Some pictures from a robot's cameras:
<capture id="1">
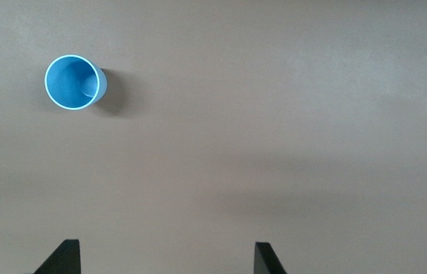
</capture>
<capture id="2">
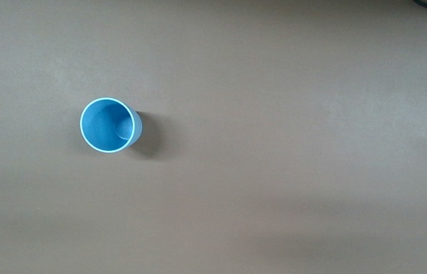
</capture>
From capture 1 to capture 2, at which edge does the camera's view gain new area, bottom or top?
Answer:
top
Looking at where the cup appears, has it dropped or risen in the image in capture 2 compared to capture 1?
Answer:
dropped
